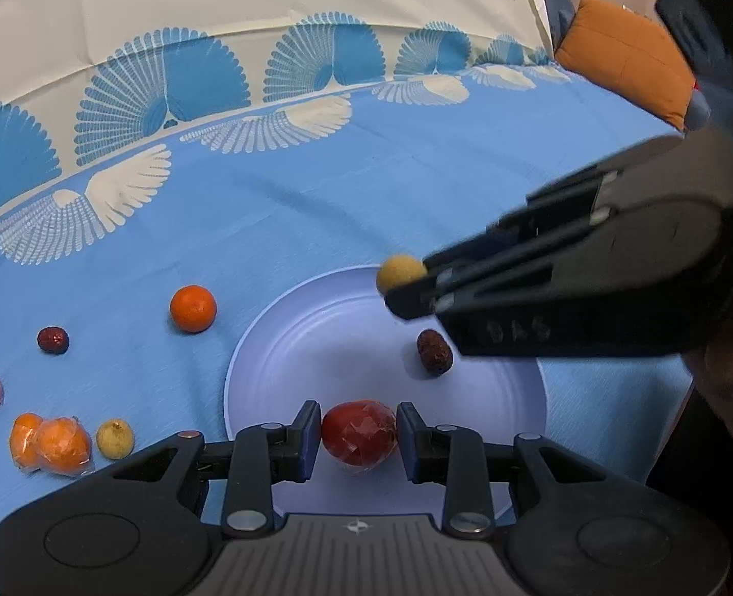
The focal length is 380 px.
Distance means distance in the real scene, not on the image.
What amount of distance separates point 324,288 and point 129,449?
0.589 feet

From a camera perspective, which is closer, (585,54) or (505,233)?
(505,233)

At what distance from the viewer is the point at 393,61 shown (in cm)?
66.8

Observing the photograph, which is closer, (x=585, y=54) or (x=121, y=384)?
(x=121, y=384)

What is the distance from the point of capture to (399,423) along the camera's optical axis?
134 millimetres

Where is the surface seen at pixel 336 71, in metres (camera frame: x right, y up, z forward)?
(-0.053, 0.412, 0.598)

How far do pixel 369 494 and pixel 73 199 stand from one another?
48.6cm

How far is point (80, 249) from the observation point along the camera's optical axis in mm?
324

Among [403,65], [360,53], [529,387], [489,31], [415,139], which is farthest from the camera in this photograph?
[489,31]

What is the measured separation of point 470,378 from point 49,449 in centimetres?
28.8

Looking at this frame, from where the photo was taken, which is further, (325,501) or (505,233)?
(325,501)

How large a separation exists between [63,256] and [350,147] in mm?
374

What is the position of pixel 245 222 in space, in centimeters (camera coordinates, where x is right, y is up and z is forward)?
(-11.8, 7.5, 35.5)

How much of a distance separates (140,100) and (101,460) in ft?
1.486

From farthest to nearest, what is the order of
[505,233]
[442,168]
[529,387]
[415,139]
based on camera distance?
[415,139], [442,168], [529,387], [505,233]

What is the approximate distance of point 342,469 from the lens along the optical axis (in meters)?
0.203

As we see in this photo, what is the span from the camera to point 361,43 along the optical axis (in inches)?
23.52

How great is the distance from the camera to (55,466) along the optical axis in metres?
0.162

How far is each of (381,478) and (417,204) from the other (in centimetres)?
27.7

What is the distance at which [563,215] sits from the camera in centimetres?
14.8

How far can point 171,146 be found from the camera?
446 millimetres

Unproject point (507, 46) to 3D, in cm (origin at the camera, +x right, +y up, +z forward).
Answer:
(40.1, 72.4, 85.1)

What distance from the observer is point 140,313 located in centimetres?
27.7
